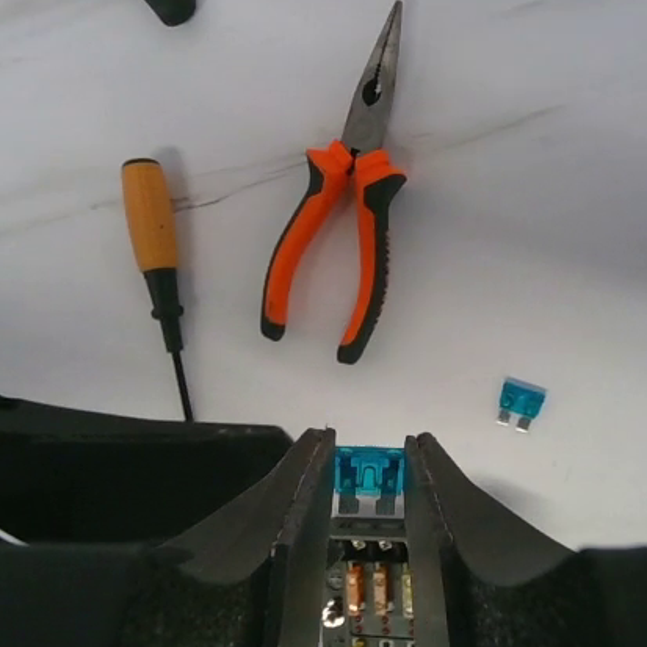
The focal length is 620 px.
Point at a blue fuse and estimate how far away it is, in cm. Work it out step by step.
Location: (520, 398)
Opposite edges: (500, 398), (539, 411)
Apparent size = √((539 − 500)² + (411 − 398)²) = 41 px
Physical size ≈ 1.8 cm
Depth = focal length × physical size / apparent size = 620 × 1.8 / 41 = 27.2 cm
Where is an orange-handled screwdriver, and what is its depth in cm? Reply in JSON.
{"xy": [144, 182], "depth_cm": 30.5}
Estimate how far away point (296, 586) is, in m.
0.07
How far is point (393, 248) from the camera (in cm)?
29.5
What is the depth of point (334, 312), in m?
0.30
